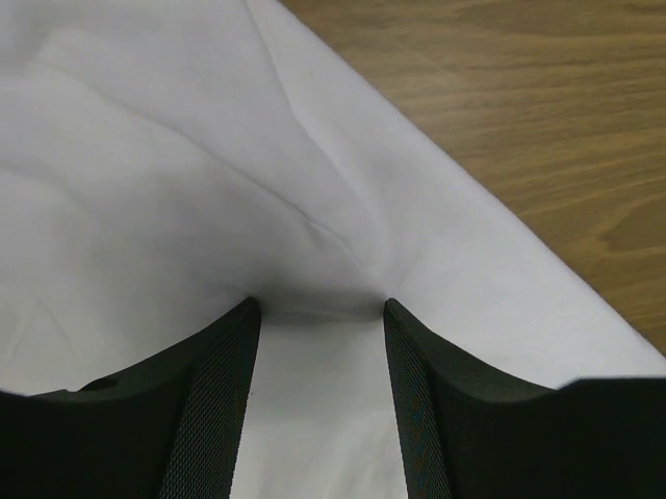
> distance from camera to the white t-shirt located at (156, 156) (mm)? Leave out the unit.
121
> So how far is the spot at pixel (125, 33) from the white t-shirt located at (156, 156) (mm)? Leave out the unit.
33
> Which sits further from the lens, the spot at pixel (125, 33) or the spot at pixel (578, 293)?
spot at pixel (578, 293)
